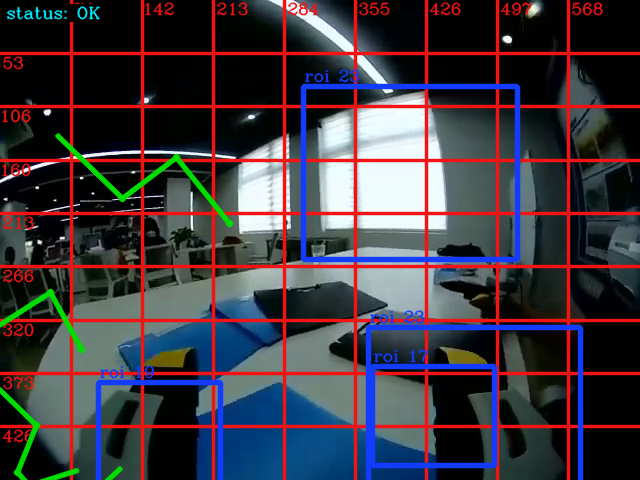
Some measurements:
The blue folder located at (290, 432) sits 18 centimetres from the camera.
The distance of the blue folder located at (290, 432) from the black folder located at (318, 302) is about 42 centimetres.
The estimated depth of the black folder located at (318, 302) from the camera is 59 centimetres.
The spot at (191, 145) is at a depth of 361 centimetres.
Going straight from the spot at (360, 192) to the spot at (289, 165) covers 158 centimetres.
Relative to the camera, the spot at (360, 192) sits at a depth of 270 centimetres.
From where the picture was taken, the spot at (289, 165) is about 356 centimetres away.
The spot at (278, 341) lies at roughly 41 centimetres from the camera.
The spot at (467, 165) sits 170 centimetres from the camera.
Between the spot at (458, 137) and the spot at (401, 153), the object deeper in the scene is the spot at (401, 153).
